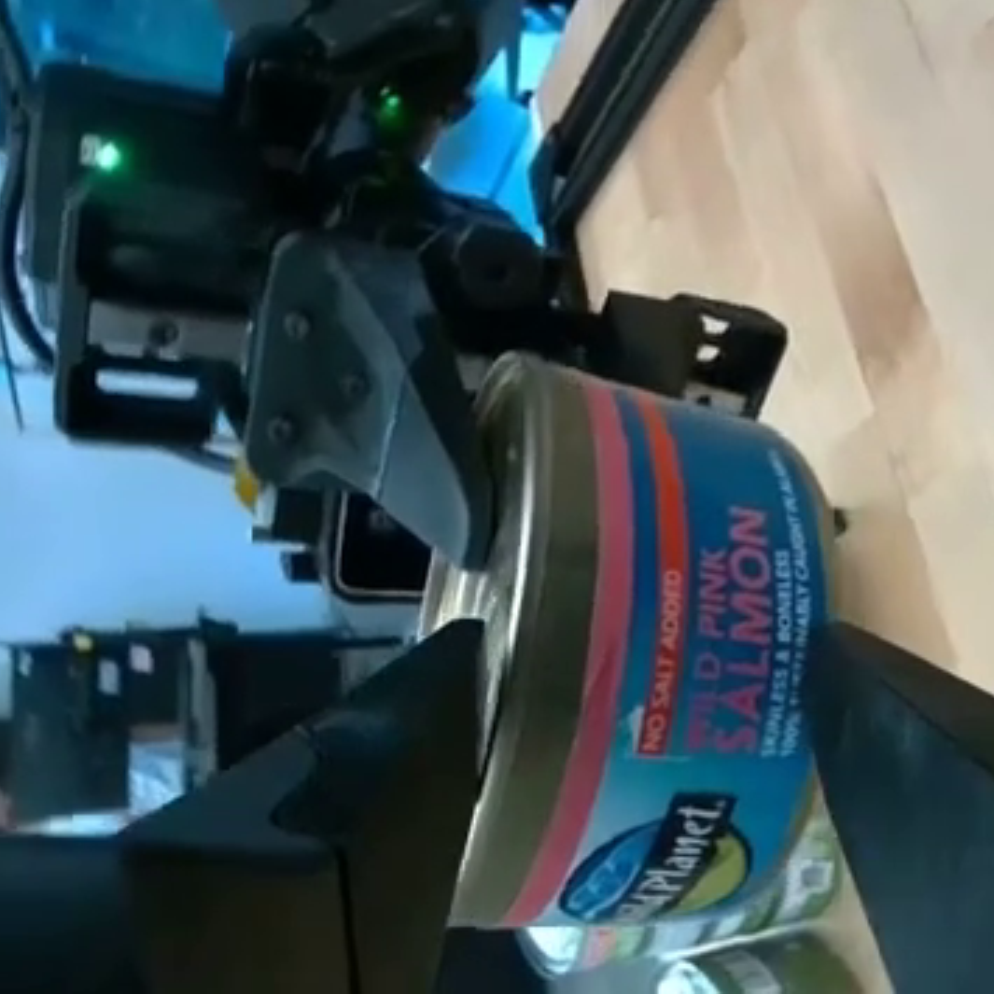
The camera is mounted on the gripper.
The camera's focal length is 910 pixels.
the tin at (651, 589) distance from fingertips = 2 centimeters
